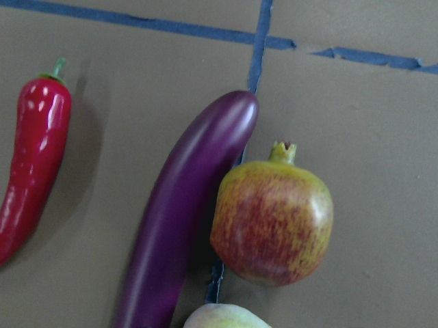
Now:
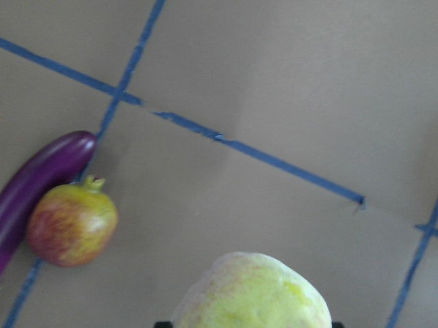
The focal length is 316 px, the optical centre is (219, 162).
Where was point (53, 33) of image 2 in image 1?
out of view
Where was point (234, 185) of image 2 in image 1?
out of view
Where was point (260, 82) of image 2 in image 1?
out of view
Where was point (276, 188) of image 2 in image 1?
out of view
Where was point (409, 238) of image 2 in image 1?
out of view
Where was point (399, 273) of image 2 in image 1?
out of view
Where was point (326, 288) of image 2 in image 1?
out of view
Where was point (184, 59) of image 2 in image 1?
out of view
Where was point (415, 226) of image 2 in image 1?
out of view
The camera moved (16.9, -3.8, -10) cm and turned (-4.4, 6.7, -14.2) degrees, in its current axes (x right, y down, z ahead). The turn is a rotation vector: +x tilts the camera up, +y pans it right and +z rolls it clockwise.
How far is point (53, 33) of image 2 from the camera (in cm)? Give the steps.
In image 1: out of view, so can't triangulate
Depth by eye ≈ 34.7 cm
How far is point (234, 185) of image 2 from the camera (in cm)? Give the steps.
In image 1: out of view, so can't triangulate
Depth by eye ≈ 36.2 cm
